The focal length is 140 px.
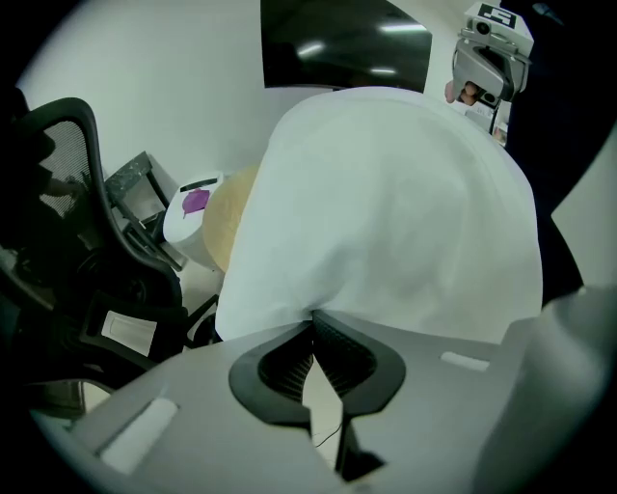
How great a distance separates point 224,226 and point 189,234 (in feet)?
1.756

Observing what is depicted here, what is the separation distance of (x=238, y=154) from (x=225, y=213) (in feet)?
3.192

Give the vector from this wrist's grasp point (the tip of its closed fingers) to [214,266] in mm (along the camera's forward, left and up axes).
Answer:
(790, 685, -121)

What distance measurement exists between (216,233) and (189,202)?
0.702 metres

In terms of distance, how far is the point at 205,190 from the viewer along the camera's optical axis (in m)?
0.753

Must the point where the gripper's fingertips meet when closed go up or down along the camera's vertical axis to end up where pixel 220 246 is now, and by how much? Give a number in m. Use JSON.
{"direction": "up", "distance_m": 0.045}

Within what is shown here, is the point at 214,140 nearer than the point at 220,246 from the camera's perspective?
No

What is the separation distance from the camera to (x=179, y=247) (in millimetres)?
602

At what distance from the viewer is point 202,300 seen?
801 millimetres

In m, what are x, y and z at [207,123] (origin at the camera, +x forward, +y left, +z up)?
(0.703, 0.711, 0.809)

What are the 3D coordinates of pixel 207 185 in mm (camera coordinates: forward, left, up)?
(797, 676, 366)

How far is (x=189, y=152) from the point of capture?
0.775 metres

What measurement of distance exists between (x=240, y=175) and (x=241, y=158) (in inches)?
31.68

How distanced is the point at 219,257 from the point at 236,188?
22.8 centimetres

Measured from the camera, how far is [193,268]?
3.089 feet

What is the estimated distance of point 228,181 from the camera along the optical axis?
382 mm

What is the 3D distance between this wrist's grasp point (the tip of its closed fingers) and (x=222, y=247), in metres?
0.215

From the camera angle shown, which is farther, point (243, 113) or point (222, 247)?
point (243, 113)

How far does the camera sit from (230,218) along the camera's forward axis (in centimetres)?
29.0

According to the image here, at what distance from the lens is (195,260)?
0.753 meters

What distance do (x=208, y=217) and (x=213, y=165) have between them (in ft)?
3.227

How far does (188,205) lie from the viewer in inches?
26.55

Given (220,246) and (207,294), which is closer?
(220,246)

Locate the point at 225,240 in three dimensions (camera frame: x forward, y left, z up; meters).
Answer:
(0.247, 0.161, 0.002)
